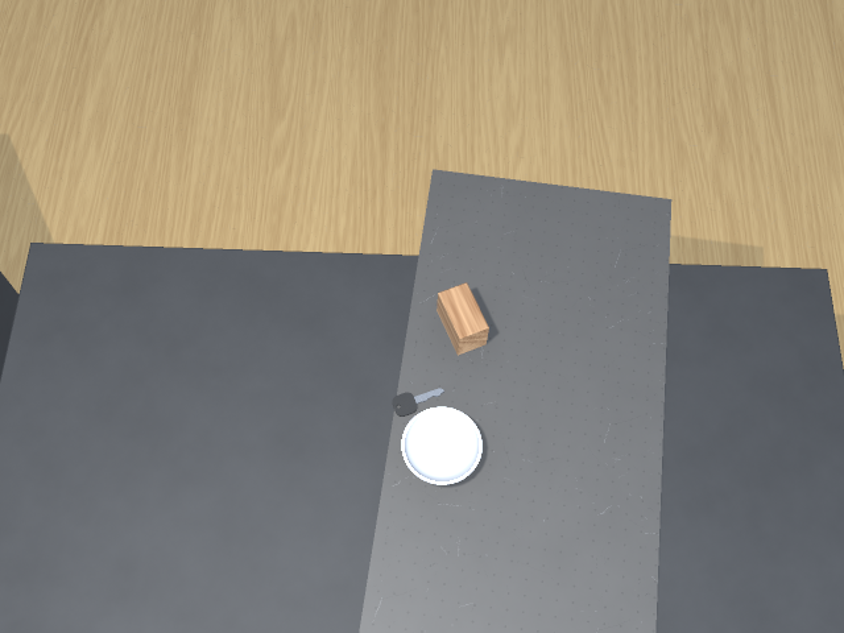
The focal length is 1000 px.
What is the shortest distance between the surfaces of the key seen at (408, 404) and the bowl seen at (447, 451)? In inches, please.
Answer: 0.6 inches
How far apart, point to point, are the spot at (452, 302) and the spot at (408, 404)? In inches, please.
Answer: 4.5 inches
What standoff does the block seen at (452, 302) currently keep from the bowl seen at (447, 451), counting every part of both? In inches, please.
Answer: 2.7 inches
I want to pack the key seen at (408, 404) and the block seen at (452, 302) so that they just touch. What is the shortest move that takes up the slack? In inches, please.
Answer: 1.7 inches
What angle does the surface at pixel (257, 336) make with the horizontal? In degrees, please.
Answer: 0 deg
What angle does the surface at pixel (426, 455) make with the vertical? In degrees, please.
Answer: 87 deg
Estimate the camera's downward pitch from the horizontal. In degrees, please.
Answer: 65 deg
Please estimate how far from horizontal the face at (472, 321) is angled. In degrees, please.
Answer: 0 deg
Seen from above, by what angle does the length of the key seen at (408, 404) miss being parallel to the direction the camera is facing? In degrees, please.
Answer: 67 deg
